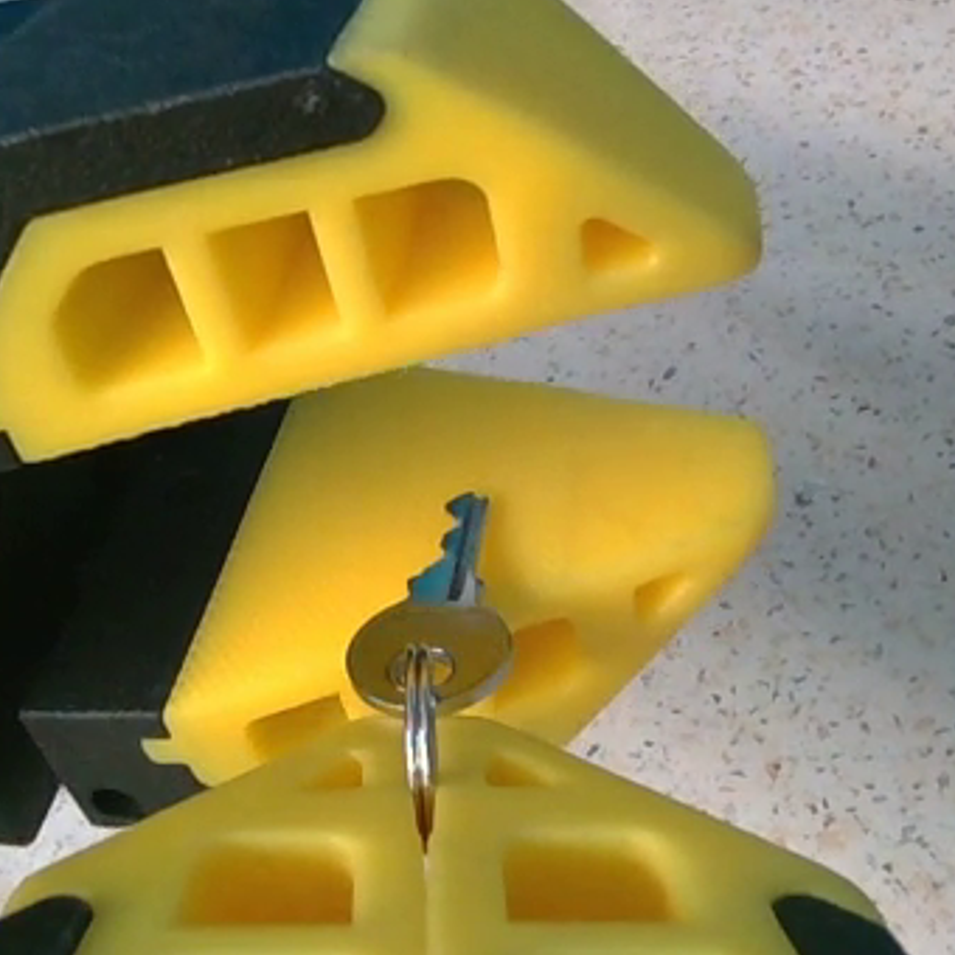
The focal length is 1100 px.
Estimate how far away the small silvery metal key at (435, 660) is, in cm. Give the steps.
Physical size ≈ 1.3 cm
Opposite edges: (364, 627), (493, 688)
Size in the image = √((493 − 364)² + (688 − 627)²) = 143 px
Distance = focal length × physical size / size in the image = 1100 × 1.3 / 143 = 10.0 cm
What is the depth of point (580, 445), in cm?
11.6
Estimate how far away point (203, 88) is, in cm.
7.3
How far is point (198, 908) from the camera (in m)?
0.069
